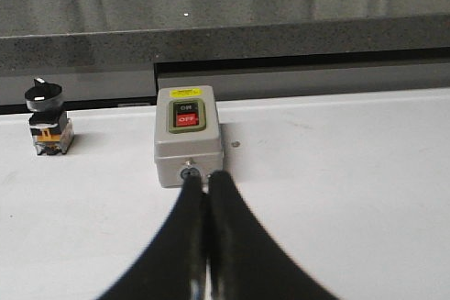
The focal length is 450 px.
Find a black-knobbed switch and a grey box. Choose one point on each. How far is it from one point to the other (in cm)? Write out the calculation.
Black-knobbed switch: at (46, 116), depth ≈ 43.2 cm
Grey box: at (188, 132), depth ≈ 38.7 cm
Difference in the image plane ≈ 13.7 cm
Depth difference = 43.2 − 38.7 = 4.5 cm
Distance = √(difference in the image plane² + depth difference²) = √(13.7² + 4.5²) = 14.4 cm
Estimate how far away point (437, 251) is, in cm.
32.3
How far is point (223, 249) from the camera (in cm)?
8.0
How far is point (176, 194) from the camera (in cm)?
39.1
